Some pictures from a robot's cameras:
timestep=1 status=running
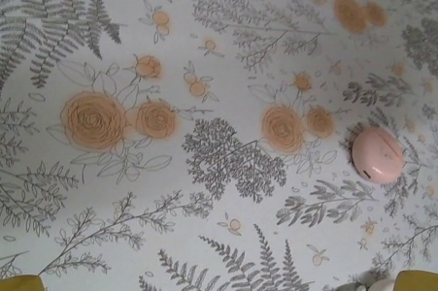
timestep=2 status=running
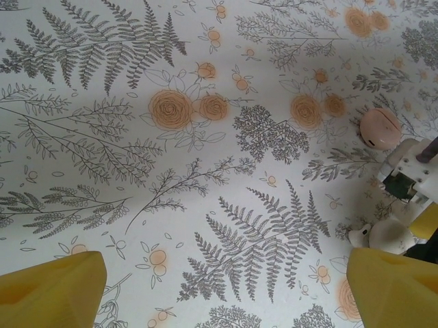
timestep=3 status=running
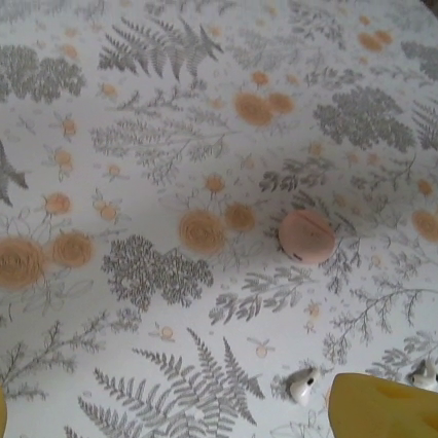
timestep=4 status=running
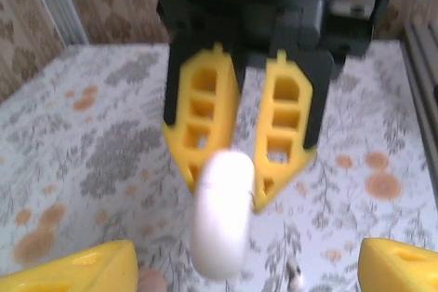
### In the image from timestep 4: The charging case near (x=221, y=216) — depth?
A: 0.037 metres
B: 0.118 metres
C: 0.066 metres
B

